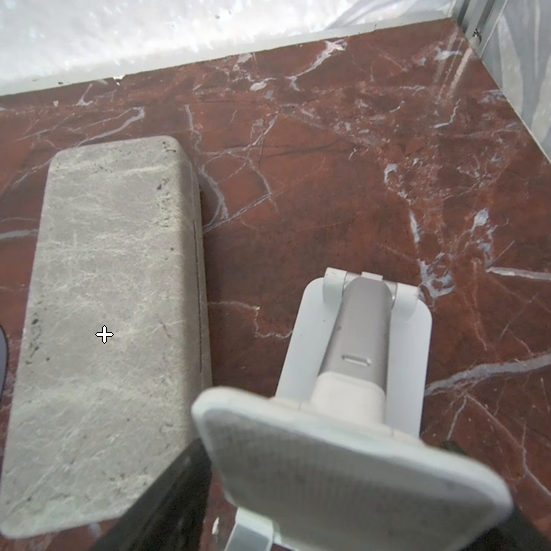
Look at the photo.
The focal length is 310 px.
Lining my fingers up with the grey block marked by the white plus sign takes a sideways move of 0.09 metres to the left.
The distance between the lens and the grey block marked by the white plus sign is 0.13 metres.
